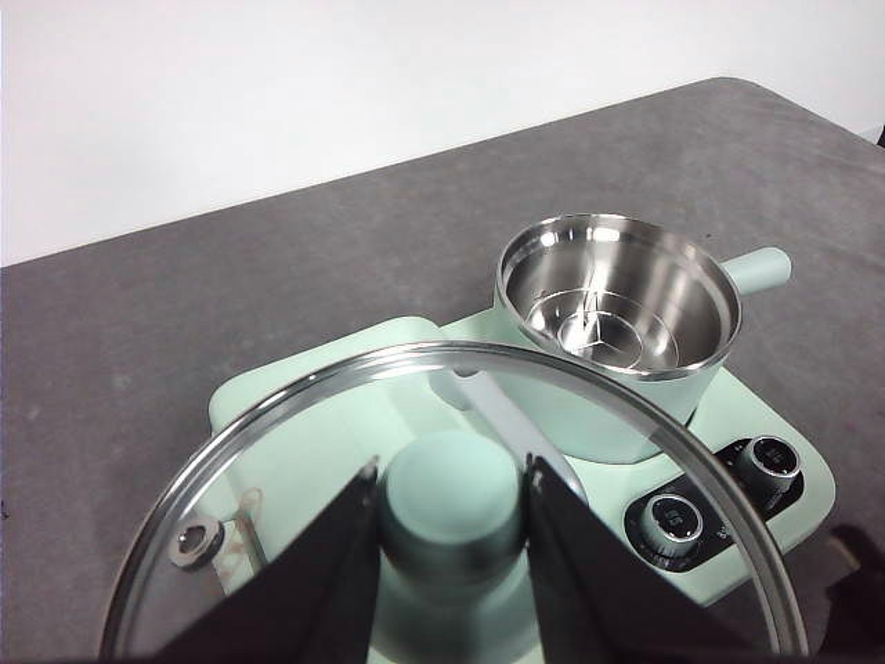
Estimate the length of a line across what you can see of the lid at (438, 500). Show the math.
True size ≈ 15.0 cm
Edge pixels: (159, 498), (751, 504)
Size in pixels = sqrt((751 - 159)^2 + (504 - 498)^2) = 592 px
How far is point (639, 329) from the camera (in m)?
0.46
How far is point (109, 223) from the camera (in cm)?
63.1
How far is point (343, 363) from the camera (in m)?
0.20
